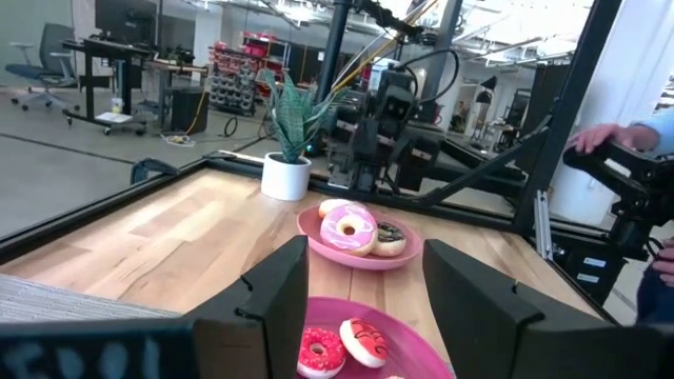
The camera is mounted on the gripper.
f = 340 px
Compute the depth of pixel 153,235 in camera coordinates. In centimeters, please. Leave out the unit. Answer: 40.7
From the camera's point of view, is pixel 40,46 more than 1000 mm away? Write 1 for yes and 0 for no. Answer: 1
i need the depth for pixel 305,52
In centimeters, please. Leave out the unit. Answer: 383.7
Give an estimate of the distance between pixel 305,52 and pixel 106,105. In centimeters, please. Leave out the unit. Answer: 217.6
